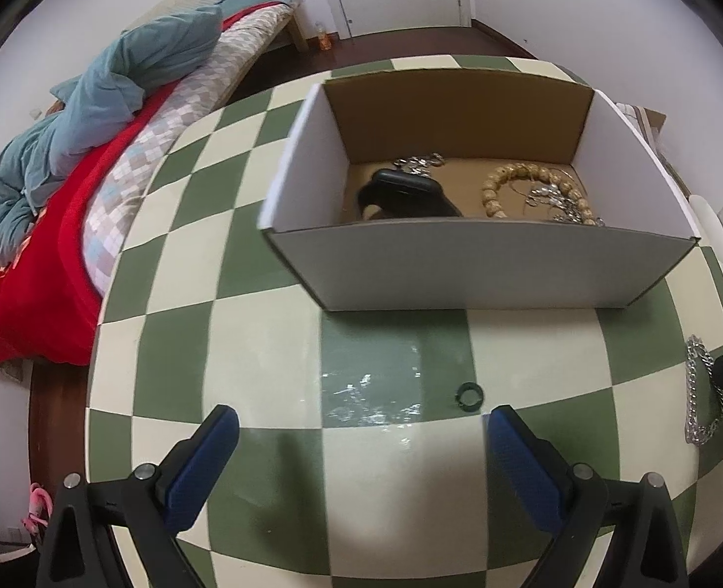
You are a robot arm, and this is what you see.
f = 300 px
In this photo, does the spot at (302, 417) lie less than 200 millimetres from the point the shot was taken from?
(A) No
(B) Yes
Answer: B
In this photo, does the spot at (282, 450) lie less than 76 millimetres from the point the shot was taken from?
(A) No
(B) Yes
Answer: A
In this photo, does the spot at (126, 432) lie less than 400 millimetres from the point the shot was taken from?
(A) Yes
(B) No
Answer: A
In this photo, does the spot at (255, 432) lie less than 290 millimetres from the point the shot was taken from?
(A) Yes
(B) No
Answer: A
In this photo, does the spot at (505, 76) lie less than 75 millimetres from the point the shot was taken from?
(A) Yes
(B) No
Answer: B
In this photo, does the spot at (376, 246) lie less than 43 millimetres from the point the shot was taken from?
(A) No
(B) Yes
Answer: A
